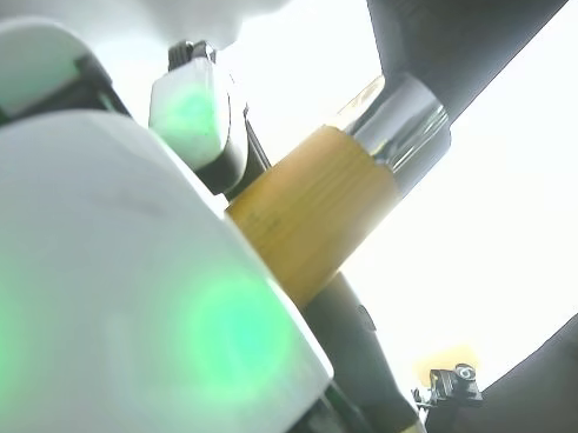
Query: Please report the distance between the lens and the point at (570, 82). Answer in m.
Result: 0.448 meters
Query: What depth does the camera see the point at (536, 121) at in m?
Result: 0.454 meters
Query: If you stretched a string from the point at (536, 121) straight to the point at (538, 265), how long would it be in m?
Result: 0.232 meters
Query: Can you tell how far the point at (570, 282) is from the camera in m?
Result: 0.609 meters
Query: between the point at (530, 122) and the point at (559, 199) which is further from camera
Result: the point at (559, 199)
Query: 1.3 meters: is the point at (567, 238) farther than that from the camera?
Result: no
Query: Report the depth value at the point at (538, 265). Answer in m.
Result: 0.557 meters
